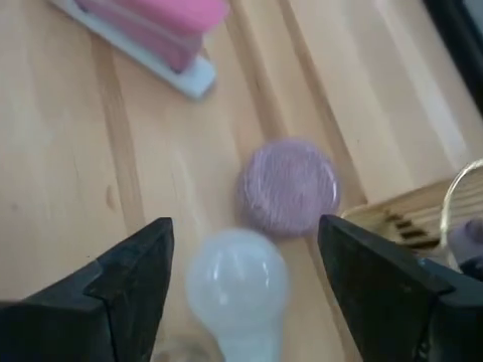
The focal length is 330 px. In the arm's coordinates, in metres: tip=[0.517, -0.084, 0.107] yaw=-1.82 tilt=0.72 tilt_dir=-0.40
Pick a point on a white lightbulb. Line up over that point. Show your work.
White lightbulb: pixel (238, 284)
Spot straight below the gripper: (221, 256)
Gap right in the picture ≈ 0.009 m
Gap up in the picture ≈ -0.014 m
Picture right, in the arm's axes = (cos(yaw), sin(yaw)) = (cos(-1.82), sin(-1.82)) = (-0.247, -0.969)
Picture up, in the arm's axes = (-sin(yaw), cos(yaw)) = (0.969, -0.247)
Move = gap right * picture right + gap up * picture up = 0.009 * (-0.247, -0.969) + (-0.014) * (0.969, -0.247) = (-0.016, -0.005) m
Goal = tip + move = (0.517, -0.084) + (-0.016, -0.005) = (0.501, -0.089) m
Distance to move = sqrt((-0.016)^2 + (-0.005)^2) = 0.017 m
Lined up already (within 0.02 m)? 0.017 < 0.02, so yes
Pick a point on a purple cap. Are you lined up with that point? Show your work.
Purple cap: pixel (288, 188)
Spot straight below the gripper: (221, 256)
Gap right in the picture ≈ 0.040 m
Gap up in the picture ≈ 0.039 m
Picture right, in the arm's axes = (cos(yaw), sin(yaw)) = (cos(-1.82), sin(-1.82)) = (-0.247, -0.969)
Picture up, in the arm's axes = (-sin(yaw), cos(yaw)) = (0.969, -0.247)
Move = gap right * picture right + gap up * picture up = 0.040 * (-0.247, -0.969) + 0.039 * (0.969, -0.247) = (0.028, -0.048) m
Goal = tip + move = (0.517, -0.084) + (0.028, -0.048) = (0.545, -0.132) m
Distance to move = sqrt(0.028^2 + (-0.048)^2) = 0.056 m
Lined up (within 0.02 m)? 0.056 >= 0.02, so no
